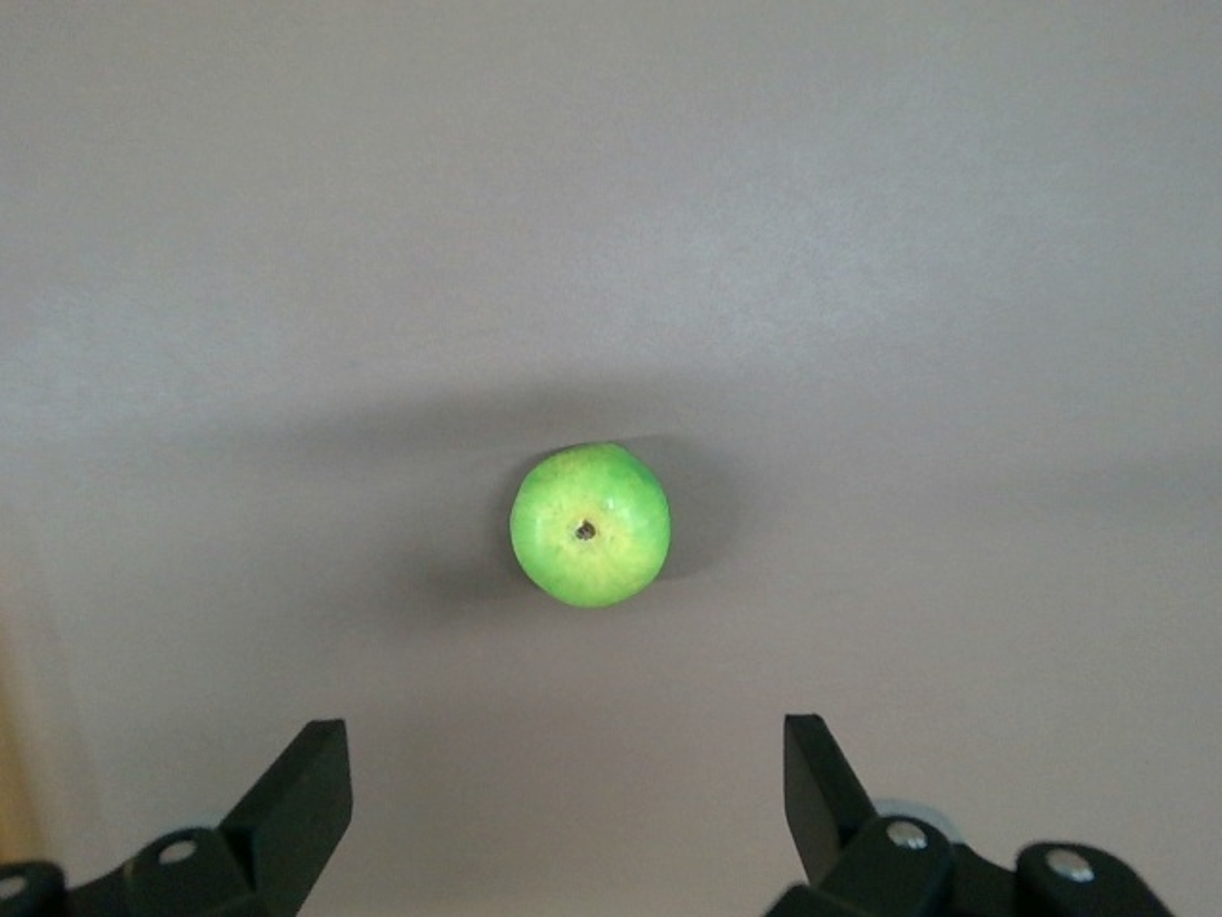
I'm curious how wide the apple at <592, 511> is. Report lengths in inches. approx. 2.9in
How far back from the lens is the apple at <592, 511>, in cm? approx. 33.4cm
